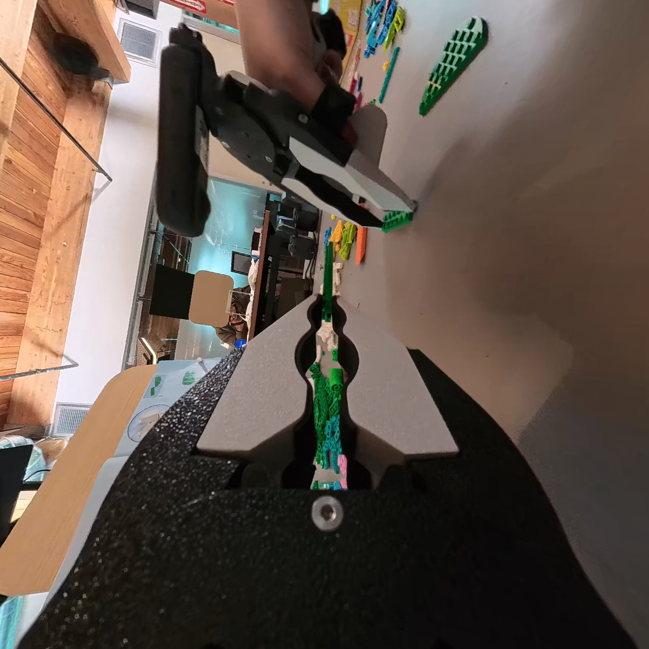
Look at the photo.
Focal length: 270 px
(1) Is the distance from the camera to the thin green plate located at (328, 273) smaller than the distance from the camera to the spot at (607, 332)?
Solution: No
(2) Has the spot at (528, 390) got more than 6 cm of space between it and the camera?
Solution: Yes
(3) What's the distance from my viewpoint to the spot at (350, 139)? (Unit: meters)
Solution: About 0.191 m from the camera.
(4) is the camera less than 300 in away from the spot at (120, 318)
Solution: Yes
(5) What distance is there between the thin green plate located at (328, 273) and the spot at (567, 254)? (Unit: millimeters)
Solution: 100 mm or so.
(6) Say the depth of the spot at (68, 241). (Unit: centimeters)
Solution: Its depth is about 334.3 cm.
